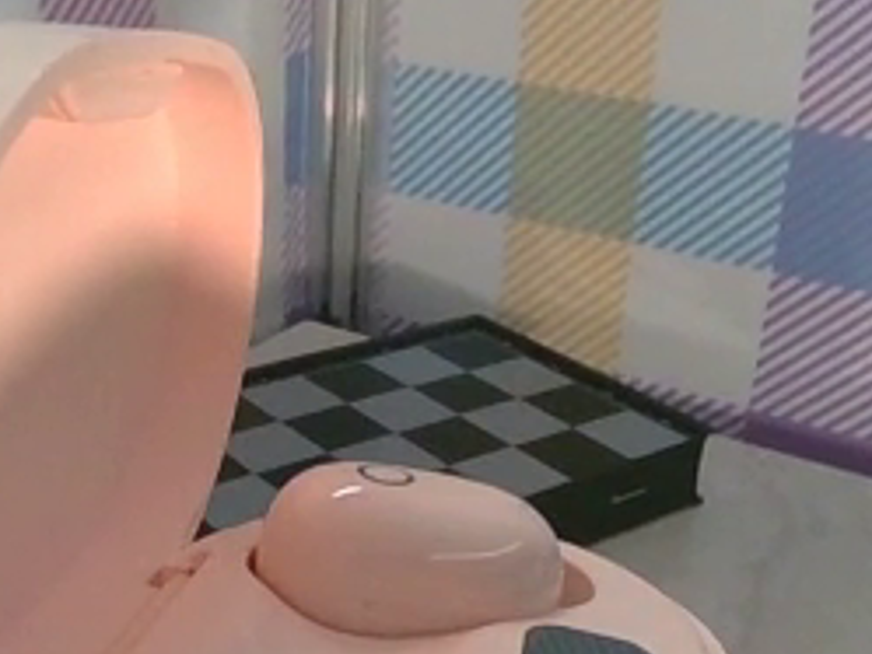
Suppose the lid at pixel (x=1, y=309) is pushed on its right side, camera view. Does it slide toward the pink earbud at pixel (x=376, y=547)? no
If the robot visits the pink earbud at pixel (x=376, y=547) first and then the lid, which way does it travel between them, left or right? left
Plotting raw top-origin pixel (x, y) centers on a standard y-up chart, which point sits nearer the chart's top, the pink earbud at pixel (x=376, y=547) or the lid? the pink earbud
